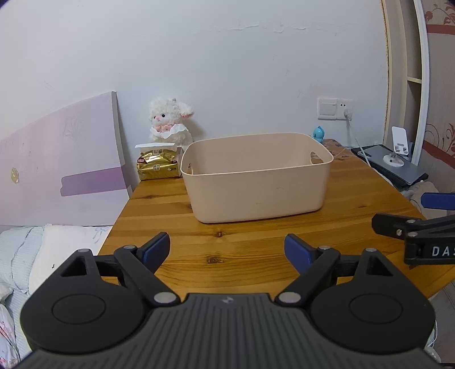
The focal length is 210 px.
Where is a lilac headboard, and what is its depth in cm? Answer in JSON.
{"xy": [62, 161], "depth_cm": 74.7}
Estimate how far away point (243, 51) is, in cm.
66.2
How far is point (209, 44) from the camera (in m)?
0.646
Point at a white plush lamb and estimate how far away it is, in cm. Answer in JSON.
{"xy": [171, 120], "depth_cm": 67.6}
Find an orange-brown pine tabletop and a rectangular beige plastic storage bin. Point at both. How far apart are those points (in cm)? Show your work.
Orange-brown pine tabletop: pixel (227, 255), depth: about 34.9 cm
Rectangular beige plastic storage bin: pixel (256, 175), depth: about 35.1 cm
Offset across the image: about 14.4 cm
Depth offset = 35.1 - 34.9 = 0.2 cm
Distance = sqrt(offset across the image^2 + depth offset^2) = sqrt(14.4^2 + 0.2^2) = 14.4 cm
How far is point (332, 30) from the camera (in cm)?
60.0
